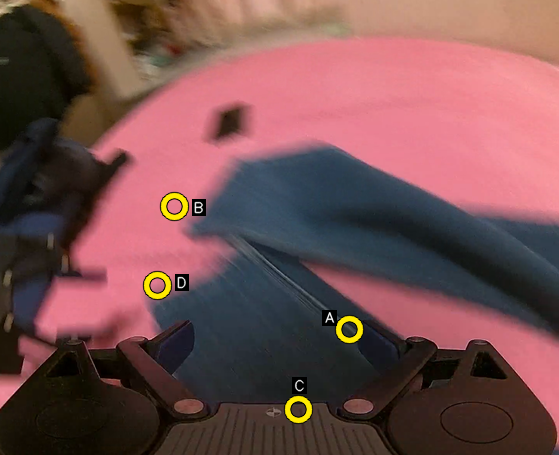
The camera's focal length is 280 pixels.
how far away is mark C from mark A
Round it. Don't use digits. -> Fourteen centimetres
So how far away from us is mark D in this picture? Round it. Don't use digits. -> Twenty-six centimetres
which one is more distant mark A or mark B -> Mark B
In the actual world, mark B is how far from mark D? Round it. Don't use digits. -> Twelve centimetres
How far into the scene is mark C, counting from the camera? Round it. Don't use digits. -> Five centimetres
